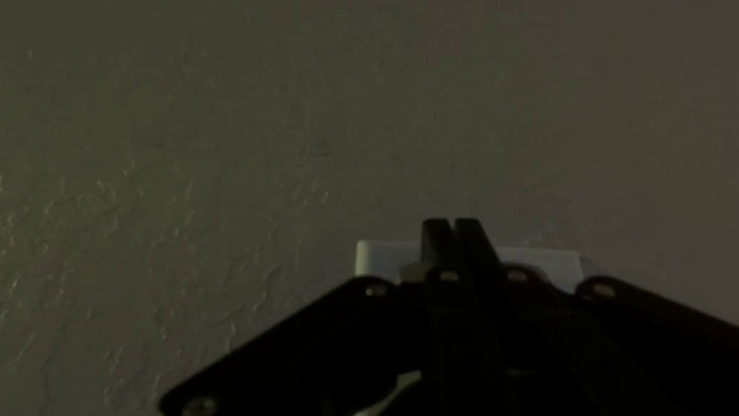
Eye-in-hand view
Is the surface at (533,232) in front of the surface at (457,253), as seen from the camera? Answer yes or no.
No.

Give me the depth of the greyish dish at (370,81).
I can't spot any greyish dish.

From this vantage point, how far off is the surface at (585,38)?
26.4cm.

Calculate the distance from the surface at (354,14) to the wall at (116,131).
12.6cm.

